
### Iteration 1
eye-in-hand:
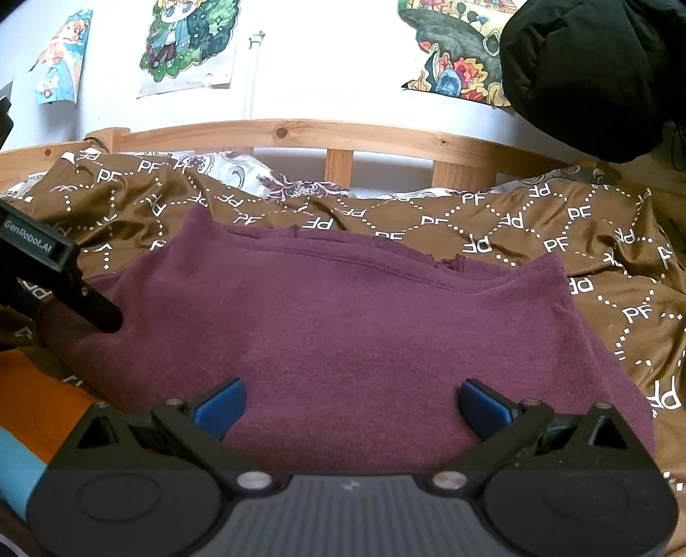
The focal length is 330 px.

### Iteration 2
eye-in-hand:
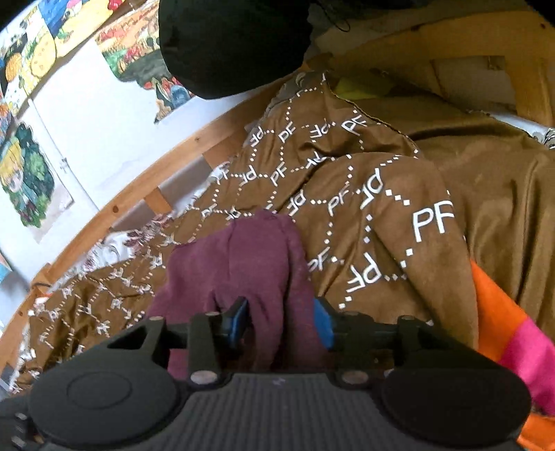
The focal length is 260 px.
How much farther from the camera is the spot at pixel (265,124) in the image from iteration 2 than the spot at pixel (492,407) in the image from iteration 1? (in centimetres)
31.0 cm
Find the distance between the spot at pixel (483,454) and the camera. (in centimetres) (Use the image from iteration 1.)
about 6.2 cm
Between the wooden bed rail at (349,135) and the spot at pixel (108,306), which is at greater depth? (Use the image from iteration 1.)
the wooden bed rail at (349,135)
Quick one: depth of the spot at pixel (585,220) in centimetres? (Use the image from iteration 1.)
about 32.2 cm
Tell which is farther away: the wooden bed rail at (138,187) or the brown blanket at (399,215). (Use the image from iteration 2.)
the wooden bed rail
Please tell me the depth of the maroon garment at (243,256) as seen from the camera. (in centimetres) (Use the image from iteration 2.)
about 21.6 cm
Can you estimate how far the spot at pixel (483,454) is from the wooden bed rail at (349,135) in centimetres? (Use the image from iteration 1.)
about 57.3 cm
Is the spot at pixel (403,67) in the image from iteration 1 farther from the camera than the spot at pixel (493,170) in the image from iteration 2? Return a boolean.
true
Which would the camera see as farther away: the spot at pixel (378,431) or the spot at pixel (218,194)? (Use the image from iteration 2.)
the spot at pixel (218,194)
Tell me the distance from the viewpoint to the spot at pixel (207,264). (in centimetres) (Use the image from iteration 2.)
about 23.1 cm
